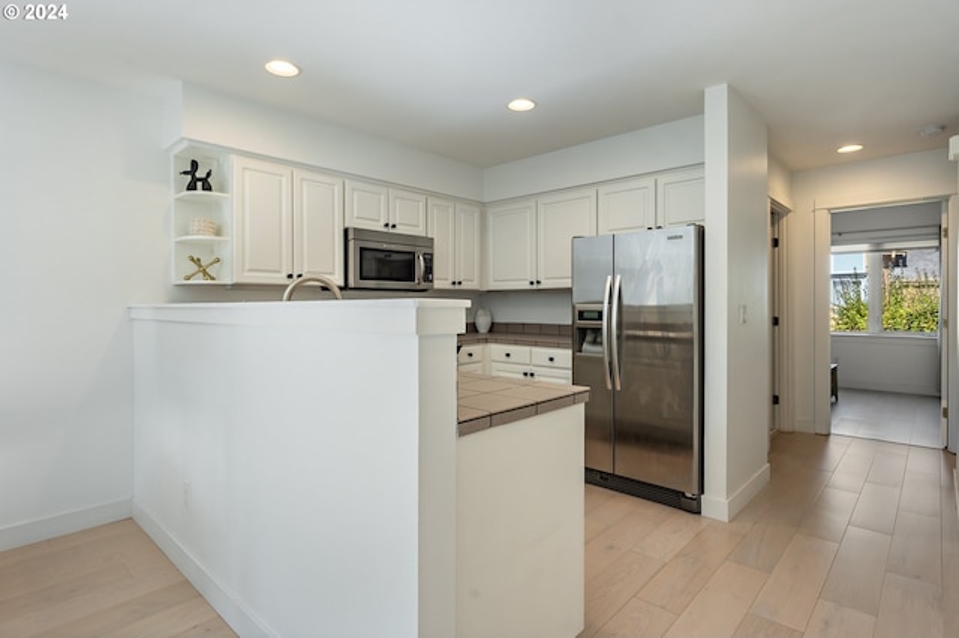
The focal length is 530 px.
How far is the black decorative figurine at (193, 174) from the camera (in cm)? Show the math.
Opposite edges: (179, 173), (212, 173)
True size ≈ 19.6 cm
Apparent size = 212 − 179 = 33 px
Distance from the camera = focal length × true size ÷ apparent size = 530 × 19.6 ÷ 33 = 314.8 cm
